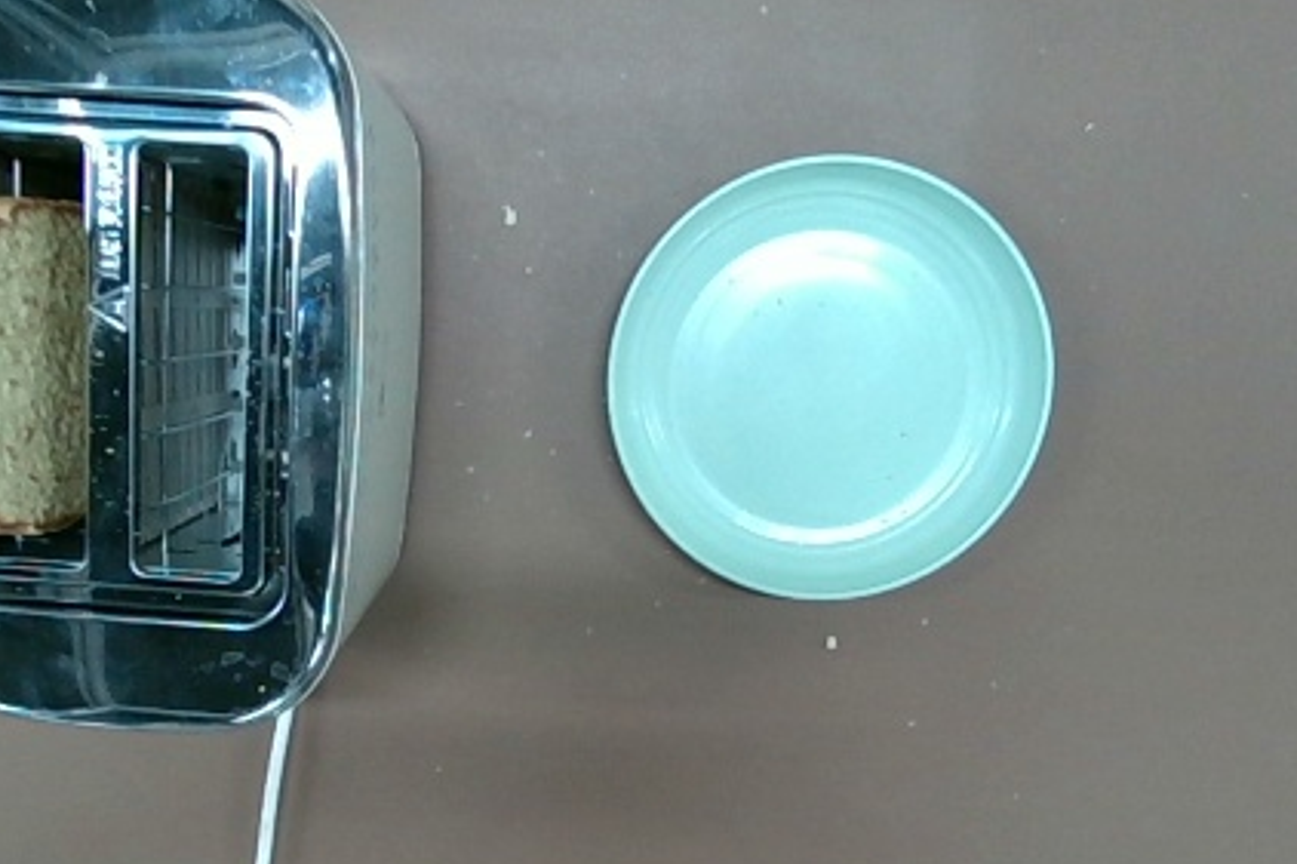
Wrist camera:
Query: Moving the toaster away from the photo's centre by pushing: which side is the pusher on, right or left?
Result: right
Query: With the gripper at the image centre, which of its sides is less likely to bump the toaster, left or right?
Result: right
